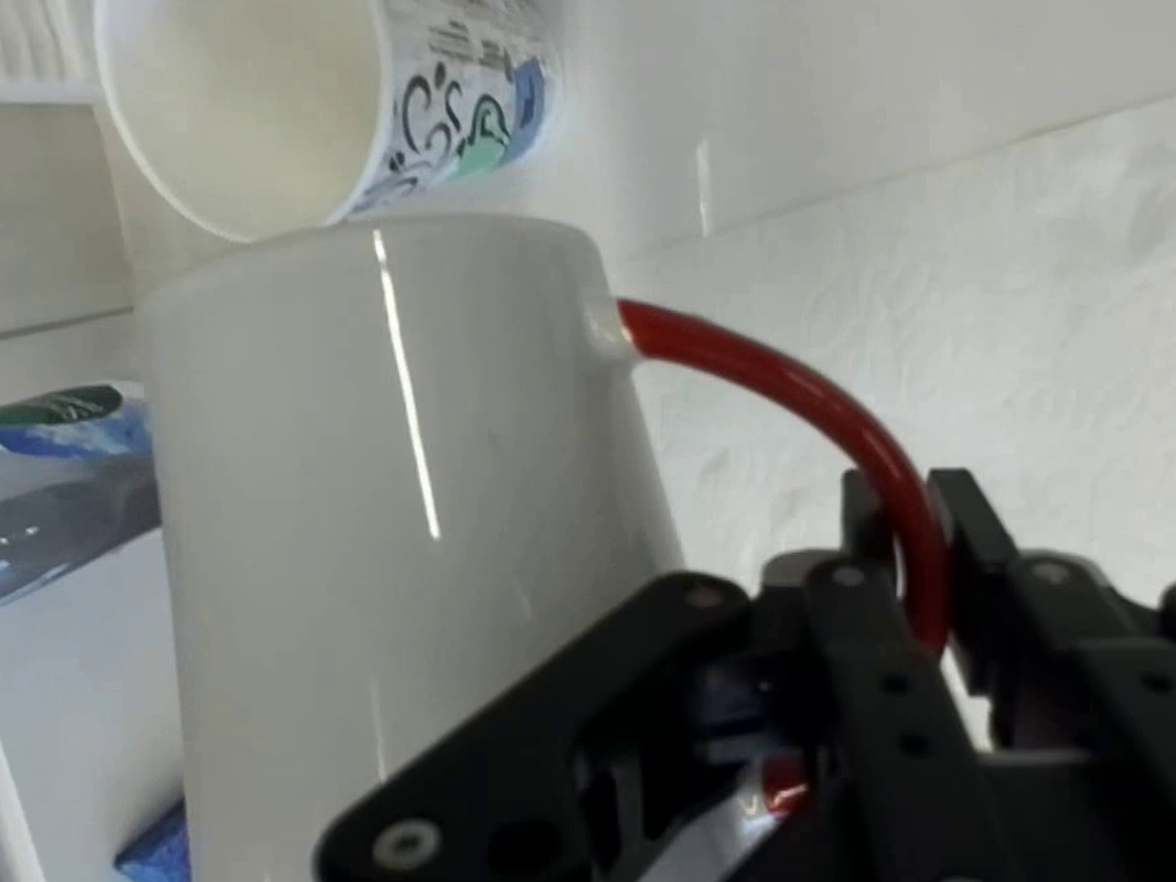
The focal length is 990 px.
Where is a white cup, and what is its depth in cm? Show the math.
Position in the image: (327, 70)
Edges: (101, 79), (557, 79)
Span in the image = 557 - 101 = 456 px
Physical span ≈ 13.0 cm
Distance = focal length · physical span / span in the image = 990 · 13.0 / 456 = 28.2 cm
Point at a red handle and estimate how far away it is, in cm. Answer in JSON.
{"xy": [679, 339], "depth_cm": 15.2}
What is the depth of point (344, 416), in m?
0.130
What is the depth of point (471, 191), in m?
0.364
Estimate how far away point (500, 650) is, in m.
0.132
